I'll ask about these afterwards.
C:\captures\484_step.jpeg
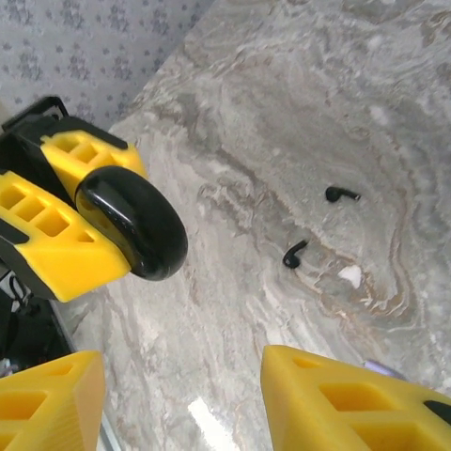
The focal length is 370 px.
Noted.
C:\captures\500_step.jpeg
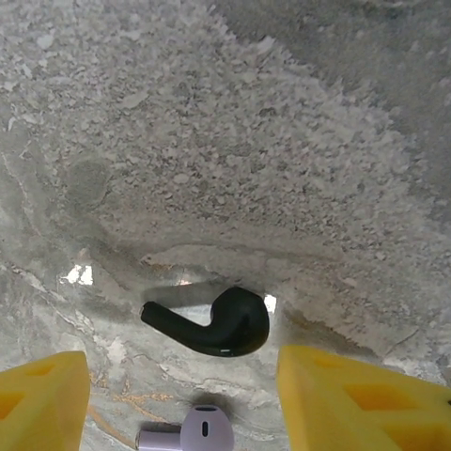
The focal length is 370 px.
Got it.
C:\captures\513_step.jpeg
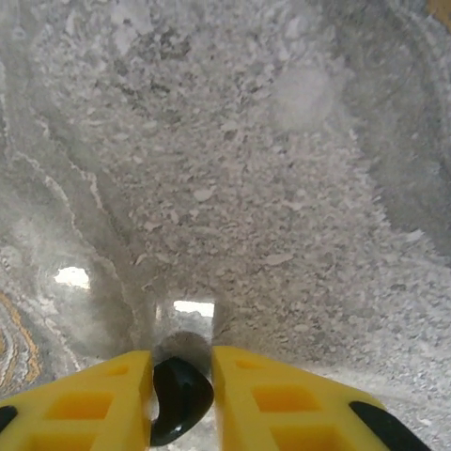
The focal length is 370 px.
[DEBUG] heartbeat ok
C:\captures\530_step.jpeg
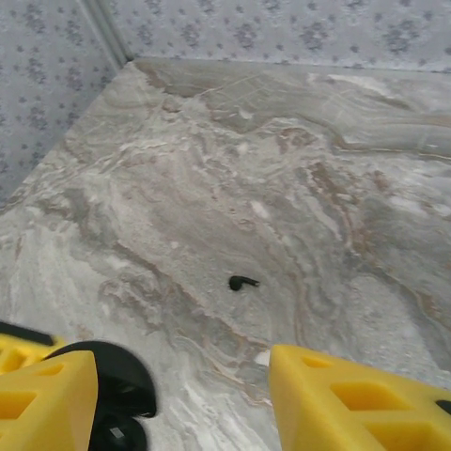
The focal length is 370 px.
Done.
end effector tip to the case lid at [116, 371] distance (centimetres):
4.7
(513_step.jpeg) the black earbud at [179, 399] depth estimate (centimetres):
9.2
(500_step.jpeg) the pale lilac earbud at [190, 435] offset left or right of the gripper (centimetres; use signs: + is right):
0.3
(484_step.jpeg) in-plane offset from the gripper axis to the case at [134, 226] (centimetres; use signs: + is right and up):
(-1.5, 1.9)
